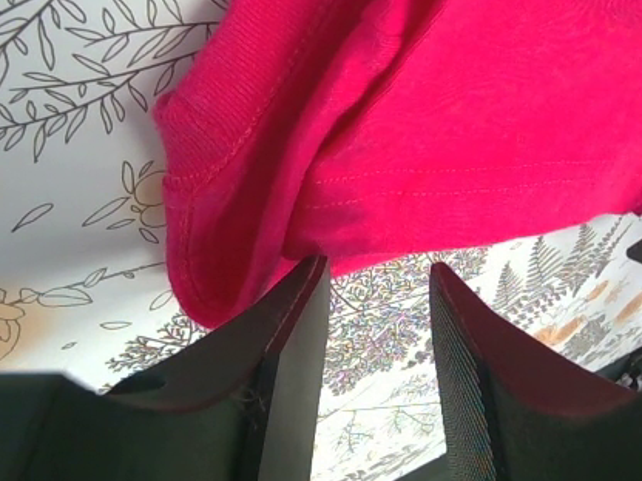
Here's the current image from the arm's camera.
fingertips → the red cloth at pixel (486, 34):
0.06 m
